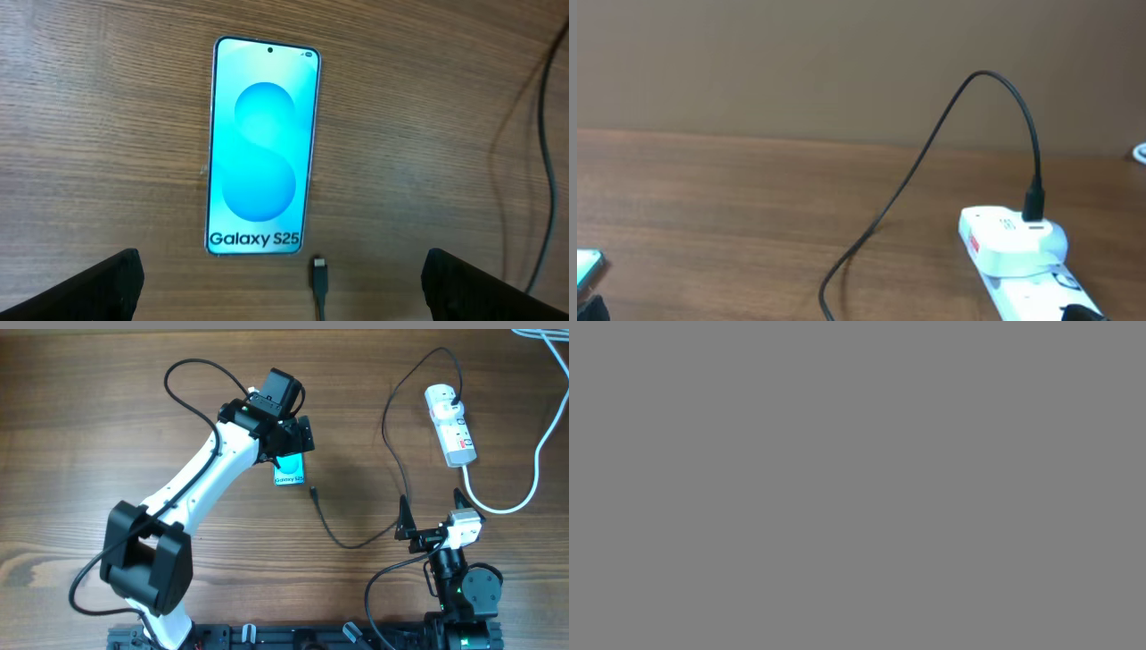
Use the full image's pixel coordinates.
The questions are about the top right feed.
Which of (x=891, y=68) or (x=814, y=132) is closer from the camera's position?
(x=891, y=68)

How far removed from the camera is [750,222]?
0.461 meters

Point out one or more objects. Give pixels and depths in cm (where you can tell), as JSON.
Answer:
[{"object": "charger cable", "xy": [863, 238]}, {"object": "socket", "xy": [1029, 274], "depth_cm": 35.9}]

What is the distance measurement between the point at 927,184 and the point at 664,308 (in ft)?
1.028

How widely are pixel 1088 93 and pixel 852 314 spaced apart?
43.4 cm

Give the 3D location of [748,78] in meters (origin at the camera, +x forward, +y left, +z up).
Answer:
(0.622, 0.154, 0.112)

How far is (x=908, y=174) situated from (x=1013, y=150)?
0.567 feet

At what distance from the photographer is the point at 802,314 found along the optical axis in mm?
351

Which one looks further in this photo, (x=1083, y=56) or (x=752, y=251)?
(x=1083, y=56)

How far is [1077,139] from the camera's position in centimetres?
63.1

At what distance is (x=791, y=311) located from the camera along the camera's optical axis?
35.4 centimetres

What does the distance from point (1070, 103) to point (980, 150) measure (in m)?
0.127

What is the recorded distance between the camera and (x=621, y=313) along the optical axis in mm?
343

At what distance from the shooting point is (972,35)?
0.579 meters

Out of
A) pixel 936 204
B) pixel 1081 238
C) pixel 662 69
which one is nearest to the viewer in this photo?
pixel 1081 238

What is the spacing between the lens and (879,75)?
61.0 centimetres

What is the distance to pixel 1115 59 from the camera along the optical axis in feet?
1.910

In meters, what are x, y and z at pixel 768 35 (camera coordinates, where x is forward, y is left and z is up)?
(0.596, 0.121, 0.163)
